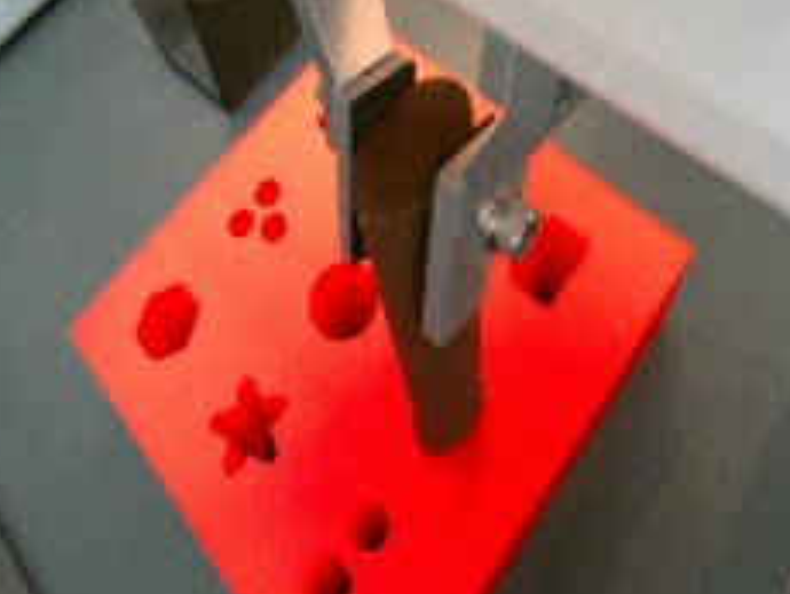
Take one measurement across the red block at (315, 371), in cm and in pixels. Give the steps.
Actual size: about 23.4 cm
Edges: (136, 256), (537, 515)
Apparent size = sqrt((537 - 136)^2 + (515 - 256)^2) = 477 px
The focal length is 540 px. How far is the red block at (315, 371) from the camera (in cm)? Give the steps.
Depth = focal length * actual size / apparent size = 540 * 23.4 / 477 = 26.5 cm
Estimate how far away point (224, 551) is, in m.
0.23
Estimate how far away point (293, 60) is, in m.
0.41
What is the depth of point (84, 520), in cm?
30.6
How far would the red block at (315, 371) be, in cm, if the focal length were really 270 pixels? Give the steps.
Depth = focal length * actual size / apparent size = 270 * 23.4 / 477 = 13.2 cm
